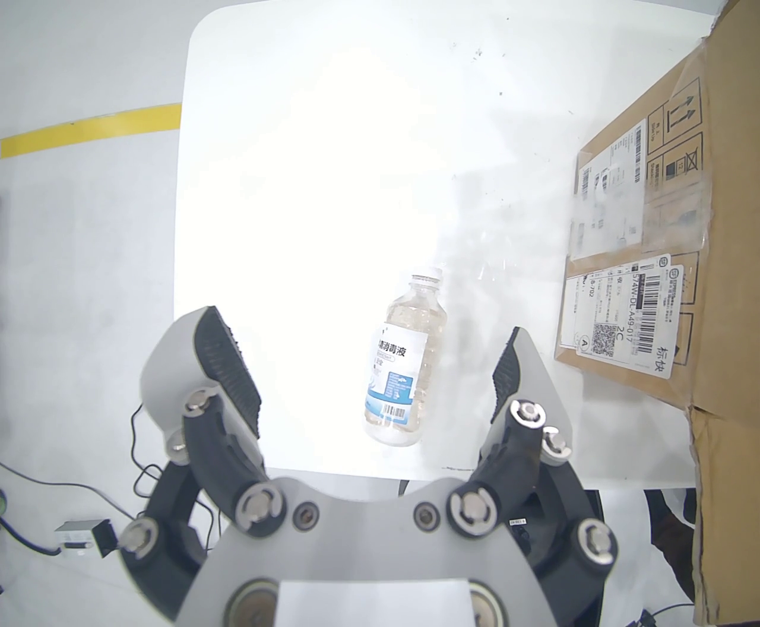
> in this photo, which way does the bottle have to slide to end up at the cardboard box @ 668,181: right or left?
right
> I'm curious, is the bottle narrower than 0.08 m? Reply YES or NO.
YES
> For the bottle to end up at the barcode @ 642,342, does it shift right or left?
right
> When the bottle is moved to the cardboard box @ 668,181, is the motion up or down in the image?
up
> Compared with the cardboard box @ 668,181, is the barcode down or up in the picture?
down
